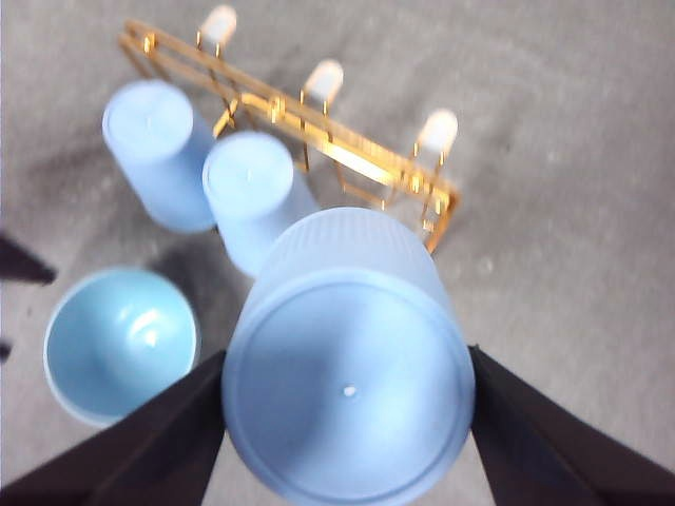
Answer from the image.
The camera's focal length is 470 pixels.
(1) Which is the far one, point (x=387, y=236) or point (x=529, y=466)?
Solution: Point (x=387, y=236).
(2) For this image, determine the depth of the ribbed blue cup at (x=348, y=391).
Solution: Around 4 in.
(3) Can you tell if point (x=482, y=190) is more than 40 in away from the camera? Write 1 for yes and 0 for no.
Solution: 0
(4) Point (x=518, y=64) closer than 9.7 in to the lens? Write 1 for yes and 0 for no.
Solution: 0
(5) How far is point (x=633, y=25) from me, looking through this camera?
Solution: The camera is 18 in from point (x=633, y=25).
